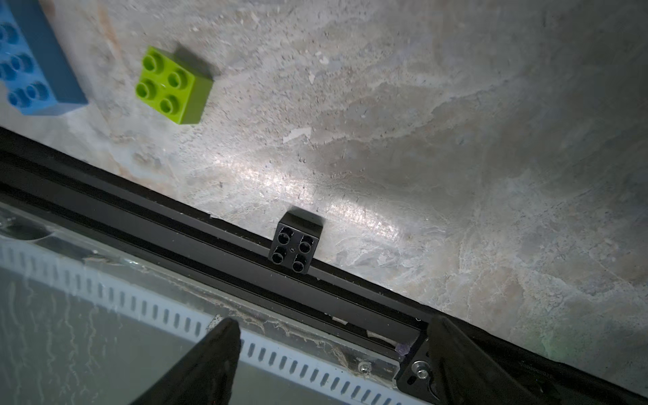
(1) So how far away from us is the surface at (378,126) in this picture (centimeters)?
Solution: I'd say 16.5 cm.
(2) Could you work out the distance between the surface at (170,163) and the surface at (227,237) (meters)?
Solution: They're about 0.071 m apart.
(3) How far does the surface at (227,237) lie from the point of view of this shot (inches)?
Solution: It's 7.7 in away.
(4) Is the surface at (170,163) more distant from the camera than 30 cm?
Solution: no
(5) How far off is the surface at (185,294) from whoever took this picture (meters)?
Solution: About 0.212 m from the camera.
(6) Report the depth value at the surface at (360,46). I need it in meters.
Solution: Its depth is about 0.151 m.
